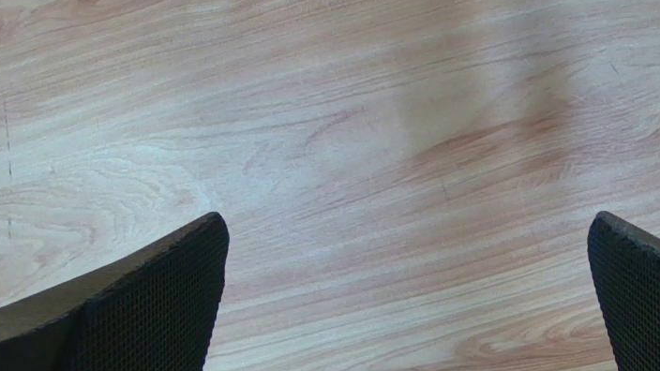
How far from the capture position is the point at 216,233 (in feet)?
0.488

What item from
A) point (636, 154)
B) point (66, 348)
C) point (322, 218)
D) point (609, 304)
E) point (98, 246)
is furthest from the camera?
point (98, 246)

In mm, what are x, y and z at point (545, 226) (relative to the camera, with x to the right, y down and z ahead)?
(87, 17, 237)

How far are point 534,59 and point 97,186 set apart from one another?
193 millimetres

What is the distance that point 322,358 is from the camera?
275 millimetres

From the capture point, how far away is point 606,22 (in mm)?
212

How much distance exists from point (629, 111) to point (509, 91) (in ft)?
0.154

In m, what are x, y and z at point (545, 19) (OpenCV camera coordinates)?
(0.081, -0.063, 0.217)

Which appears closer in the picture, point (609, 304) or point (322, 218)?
point (609, 304)

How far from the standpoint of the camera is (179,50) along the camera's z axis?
25.4cm

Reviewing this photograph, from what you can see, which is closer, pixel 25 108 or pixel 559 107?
pixel 559 107

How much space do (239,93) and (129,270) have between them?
14.9cm

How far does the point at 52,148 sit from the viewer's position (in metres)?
0.279

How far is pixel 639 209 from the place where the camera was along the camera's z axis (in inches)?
8.92

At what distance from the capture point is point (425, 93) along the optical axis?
235 mm

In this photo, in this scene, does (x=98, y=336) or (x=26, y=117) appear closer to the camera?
(x=98, y=336)

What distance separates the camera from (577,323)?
9.62 inches

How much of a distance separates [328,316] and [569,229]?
11.0cm

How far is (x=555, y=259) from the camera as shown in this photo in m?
0.240

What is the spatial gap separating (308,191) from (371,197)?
1.04 inches

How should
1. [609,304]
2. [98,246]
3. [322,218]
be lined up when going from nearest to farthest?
[609,304]
[322,218]
[98,246]

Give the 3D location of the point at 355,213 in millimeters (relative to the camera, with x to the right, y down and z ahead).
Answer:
(12, 11, 254)
